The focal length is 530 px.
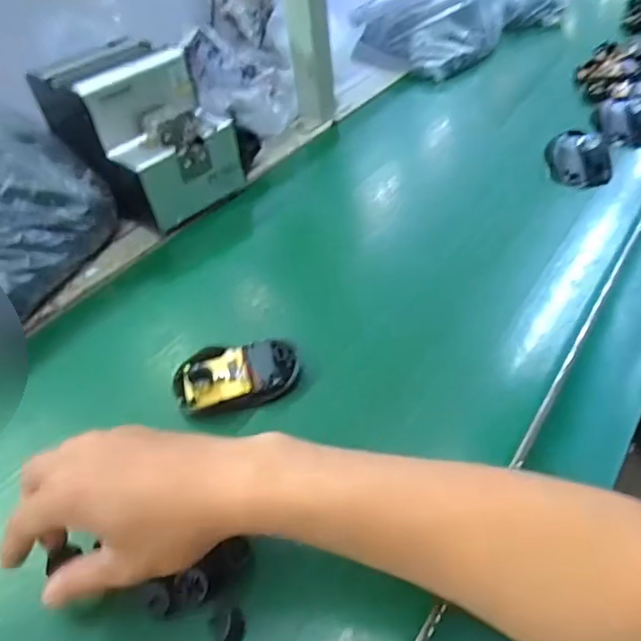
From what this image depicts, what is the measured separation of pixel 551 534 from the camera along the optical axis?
23.0cm

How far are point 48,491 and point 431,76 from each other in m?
0.79

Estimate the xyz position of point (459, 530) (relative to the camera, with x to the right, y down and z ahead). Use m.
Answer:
(0.061, 0.093, 0.236)

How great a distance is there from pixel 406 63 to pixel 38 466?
0.78 meters

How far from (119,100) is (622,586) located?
1.852 feet

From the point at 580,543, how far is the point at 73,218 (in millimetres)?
513

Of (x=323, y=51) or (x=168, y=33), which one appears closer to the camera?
(x=323, y=51)

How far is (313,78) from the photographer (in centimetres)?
70.0

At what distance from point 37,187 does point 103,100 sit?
0.350 feet

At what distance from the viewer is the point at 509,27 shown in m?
0.95

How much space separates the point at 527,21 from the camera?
93.7 cm

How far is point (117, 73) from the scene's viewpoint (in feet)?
1.78

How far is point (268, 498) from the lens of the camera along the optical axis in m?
0.25

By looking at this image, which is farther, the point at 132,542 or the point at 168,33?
the point at 168,33

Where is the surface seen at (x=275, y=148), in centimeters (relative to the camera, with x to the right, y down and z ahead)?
(-5.9, -22.5, 69.8)

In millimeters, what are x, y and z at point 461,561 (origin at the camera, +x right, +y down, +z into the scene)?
(63, 107, 237)

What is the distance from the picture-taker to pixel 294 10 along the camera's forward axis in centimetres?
65.8

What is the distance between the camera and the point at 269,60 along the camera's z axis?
2.738 feet

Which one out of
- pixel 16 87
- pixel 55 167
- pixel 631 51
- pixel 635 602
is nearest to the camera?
pixel 635 602

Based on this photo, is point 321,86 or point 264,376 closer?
point 264,376

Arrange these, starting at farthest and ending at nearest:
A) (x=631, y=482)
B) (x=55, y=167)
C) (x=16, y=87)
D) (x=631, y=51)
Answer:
(x=631, y=482)
(x=631, y=51)
(x=16, y=87)
(x=55, y=167)

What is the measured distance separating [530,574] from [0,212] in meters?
0.51

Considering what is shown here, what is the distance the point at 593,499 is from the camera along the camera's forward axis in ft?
0.79
